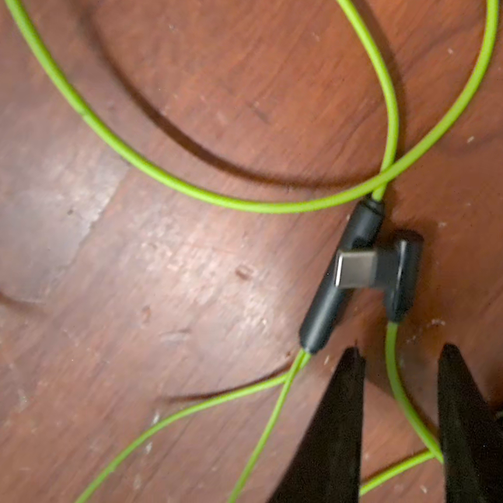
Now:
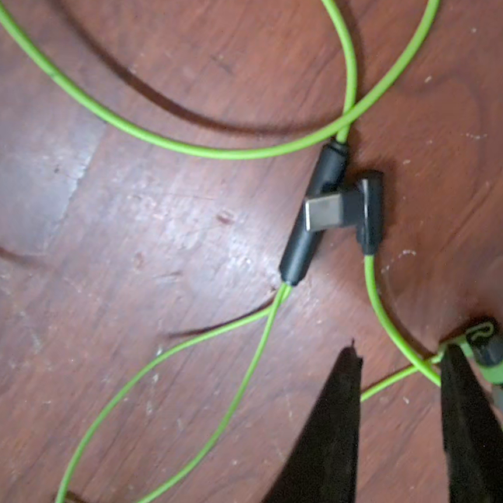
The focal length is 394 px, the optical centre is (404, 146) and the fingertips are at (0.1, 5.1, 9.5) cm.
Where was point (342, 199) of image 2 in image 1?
[376, 258]
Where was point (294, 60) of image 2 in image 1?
[332, 112]
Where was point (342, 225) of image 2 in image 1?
[372, 286]
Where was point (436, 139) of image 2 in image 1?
[475, 202]
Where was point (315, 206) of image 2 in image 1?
[349, 262]
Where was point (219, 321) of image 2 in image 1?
[225, 387]
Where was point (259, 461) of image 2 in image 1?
out of view
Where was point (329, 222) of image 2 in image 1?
[360, 281]
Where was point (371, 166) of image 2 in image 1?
[405, 226]
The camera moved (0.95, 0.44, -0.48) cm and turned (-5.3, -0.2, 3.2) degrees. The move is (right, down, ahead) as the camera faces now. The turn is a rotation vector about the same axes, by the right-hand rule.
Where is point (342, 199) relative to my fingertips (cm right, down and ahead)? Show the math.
Match in image 1: (376, 258)
Lens distortion: small
Corrected for the turn = (376, 258) rotated by (5.3, 0.2, -3.2) degrees = (383, 221)
Shift in x = 383 - 342 = 41 px
Pixels from centre = 383 - 404 = -21 px
Depth = (focal length × move right - pixels from centre × move ahead) / shift = (394 × 0.95 - (-21) × (-0.48)) / 41 = (374.3 - 10.08) / 41 = 364.22 / 41 = 8.9 cm
Right of the camera = (x - centre x) × depth / focal length = (342 - 404) × 8.9 / 394 = -1.4 cm
Down from the camera = (y - centre y) × depth / focal length = (199 - 146) × 8.9 / 394 = 1.2 cm
From the fingertips = (right, down, depth) - fingertips = (-1.4, 1.2, 8.9) - (0.1, 5.1, 9.5) = (-1.5, -3.9, -0.6) cm
Between the fingers? no
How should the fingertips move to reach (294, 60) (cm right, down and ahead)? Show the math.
Match in image 1: (332, 112)
Lens distortion: small
Corrected for the turn = (332, 112) rotated by (5.3, 0.2, -3.2) degrees = (330, 79)
Shift in x = 330 - 294 = 36 px
Pixels from centre = 330 - 404 = -74 px
Depth = (focal length × move right - pixels from centre × move ahead) / shift = (394 × 0.95 - (-74) × (-0.48)) / 36 = (374.3 - 35.52) / 36 = 338.78 / 36 = 9.4 cm
Right of the camera ≈ -2.6 cm
Down from the camera ≈ -1.9 cm
From the fingertips = (right, down, depth) - fingertips = (-2.6, -1.9, 9.4) - (0.1, 5.1, 9.5) = (-2.7, -7.0, -0.1) cm
Between the fingers? no
